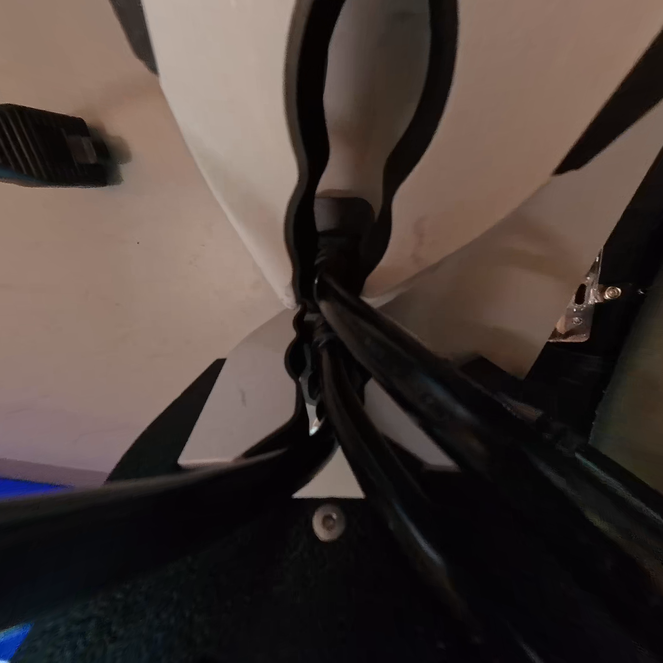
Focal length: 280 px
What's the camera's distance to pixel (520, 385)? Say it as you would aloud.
One hundred sixty-two millimetres.

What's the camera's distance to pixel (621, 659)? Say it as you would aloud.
Thirty-eight millimetres.

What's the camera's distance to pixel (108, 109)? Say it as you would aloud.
One hundred thirty millimetres.

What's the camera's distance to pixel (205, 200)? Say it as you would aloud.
One hundred forty-seven millimetres.

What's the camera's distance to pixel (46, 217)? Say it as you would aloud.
One hundred fifty-one millimetres.

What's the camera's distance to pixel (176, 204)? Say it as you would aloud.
One hundred forty-seven millimetres.

